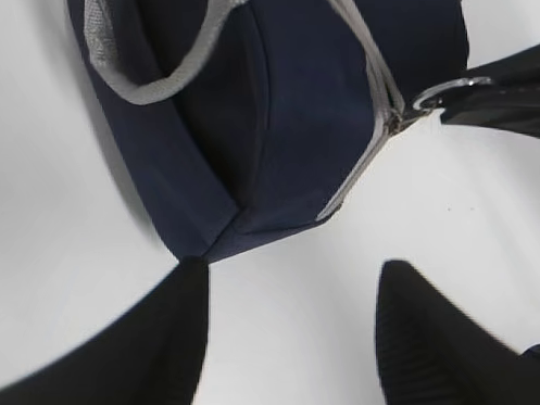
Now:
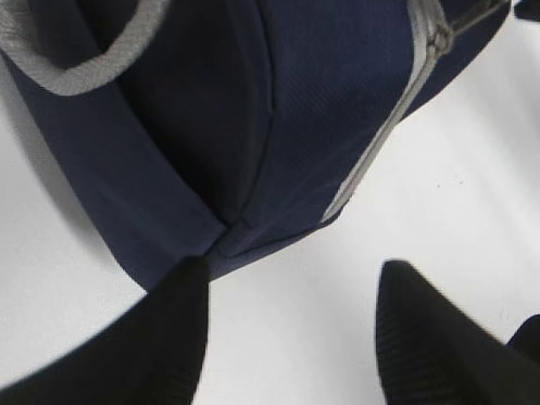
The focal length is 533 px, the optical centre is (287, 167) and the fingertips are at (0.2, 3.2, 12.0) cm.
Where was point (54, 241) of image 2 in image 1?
[114, 220]
